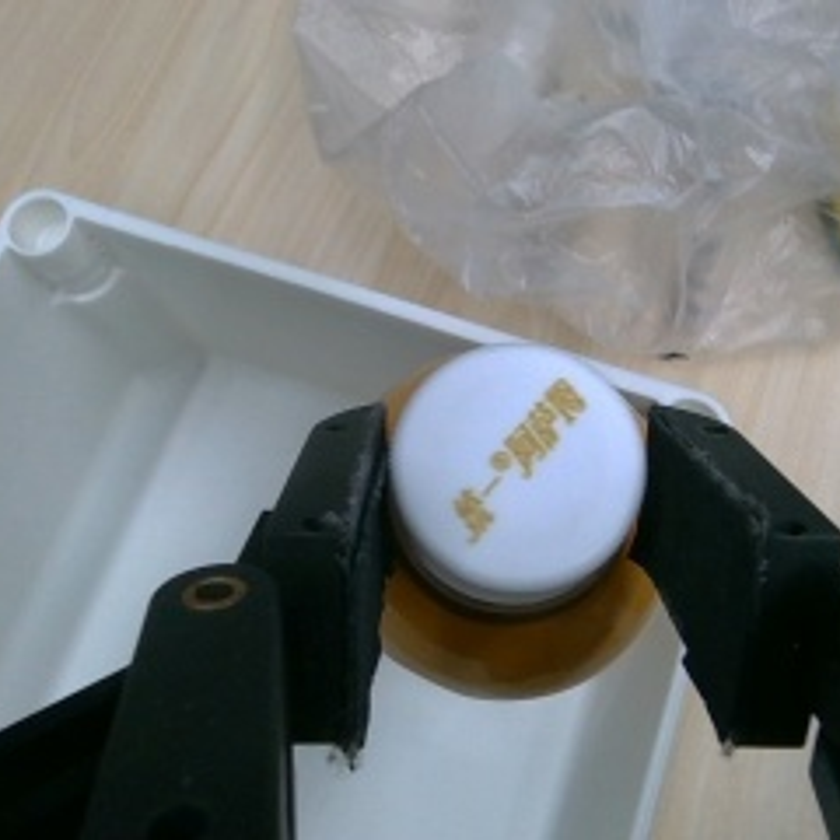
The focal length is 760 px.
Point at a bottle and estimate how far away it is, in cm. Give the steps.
Position in the image: (519, 621)
Endpoints: (516, 695), (522, 348)
Size in the image = sqrt((522 - 516)^2 + (695 - 348)^2) = 347 px
Physical size: about 4.7 cm
Depth = focal length * physical size / size in the image = 760 * 4.7 / 347 = 10.3 cm
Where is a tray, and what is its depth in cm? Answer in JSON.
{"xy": [145, 358], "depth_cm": 25.7}
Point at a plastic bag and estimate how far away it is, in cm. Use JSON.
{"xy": [712, 173], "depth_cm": 22.3}
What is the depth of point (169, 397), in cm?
26.5
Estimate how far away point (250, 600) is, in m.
0.07
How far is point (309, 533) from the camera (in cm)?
7.3
